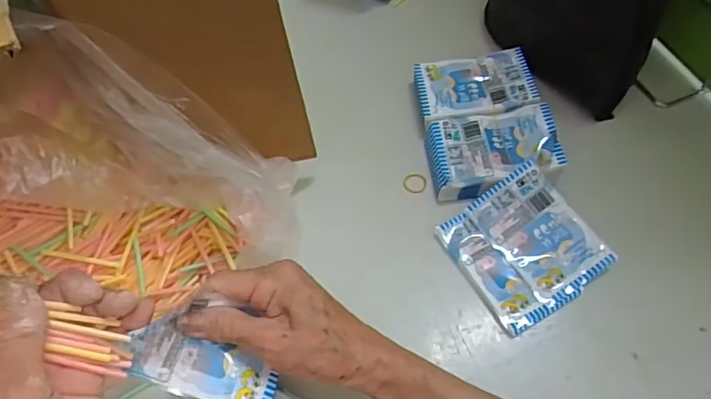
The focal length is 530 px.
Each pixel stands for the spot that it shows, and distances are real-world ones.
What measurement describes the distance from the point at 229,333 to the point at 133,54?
0.18m

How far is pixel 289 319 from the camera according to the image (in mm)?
312

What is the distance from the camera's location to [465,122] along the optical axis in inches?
18.83

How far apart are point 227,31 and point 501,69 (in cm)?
27.7

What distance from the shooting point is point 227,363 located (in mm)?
322

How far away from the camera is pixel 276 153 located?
42.3cm

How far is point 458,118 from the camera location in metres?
0.48

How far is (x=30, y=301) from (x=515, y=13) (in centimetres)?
45.4

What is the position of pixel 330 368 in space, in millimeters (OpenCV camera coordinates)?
(-15, 97, 302)

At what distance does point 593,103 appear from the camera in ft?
1.56

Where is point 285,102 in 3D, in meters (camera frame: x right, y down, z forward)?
(-0.052, -0.073, 0.396)

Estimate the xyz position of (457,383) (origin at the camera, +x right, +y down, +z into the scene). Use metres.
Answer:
(0.062, 0.112, 0.321)

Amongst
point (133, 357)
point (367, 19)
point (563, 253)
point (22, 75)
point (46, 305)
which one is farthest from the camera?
point (367, 19)

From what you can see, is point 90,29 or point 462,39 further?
point 462,39

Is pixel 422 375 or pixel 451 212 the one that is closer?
pixel 422 375

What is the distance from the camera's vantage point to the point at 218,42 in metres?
0.34

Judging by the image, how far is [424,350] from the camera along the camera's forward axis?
0.40 metres

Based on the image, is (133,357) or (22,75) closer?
(133,357)

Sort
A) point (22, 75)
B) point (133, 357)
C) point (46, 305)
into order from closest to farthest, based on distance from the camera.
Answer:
point (46, 305) < point (133, 357) < point (22, 75)

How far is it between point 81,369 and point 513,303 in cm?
30.0

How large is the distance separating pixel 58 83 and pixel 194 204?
0.13 metres

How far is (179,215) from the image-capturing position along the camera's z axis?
44.4 centimetres

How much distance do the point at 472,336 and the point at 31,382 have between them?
291 mm
